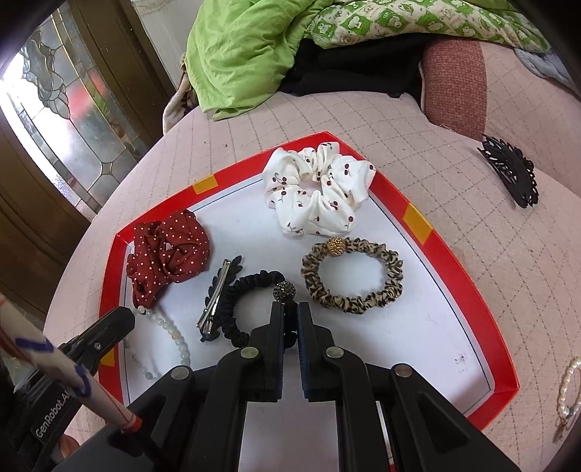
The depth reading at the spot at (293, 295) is 138 millimeters.
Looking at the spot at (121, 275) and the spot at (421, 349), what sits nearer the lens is the spot at (421, 349).
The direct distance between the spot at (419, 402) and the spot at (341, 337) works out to 72 millimeters.
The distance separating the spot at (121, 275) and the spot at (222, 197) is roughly 143 millimeters.
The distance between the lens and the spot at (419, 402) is 50 millimeters.
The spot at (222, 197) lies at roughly 214 millimeters from the camera.
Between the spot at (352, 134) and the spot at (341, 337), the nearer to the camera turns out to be the spot at (341, 337).
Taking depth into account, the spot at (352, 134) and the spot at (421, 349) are 235 millimeters apart.
